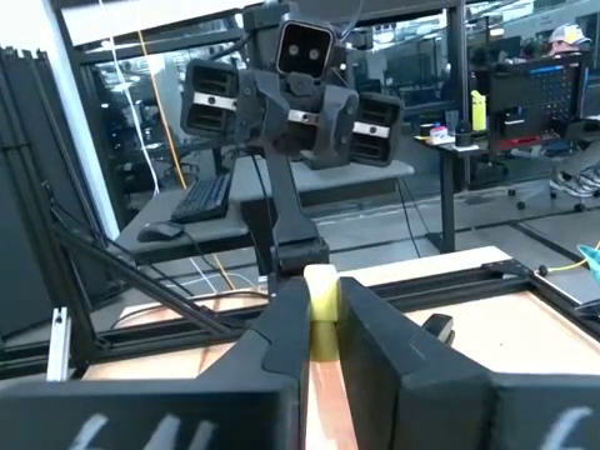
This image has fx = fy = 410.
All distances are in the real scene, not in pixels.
straight-line distance the point at x=276, y=306 to the point at x=578, y=135 - 9 feet
camera depth of the point at x=50, y=60 - 10 feet
the point at x=566, y=19 depth from viewpoint - 11 feet
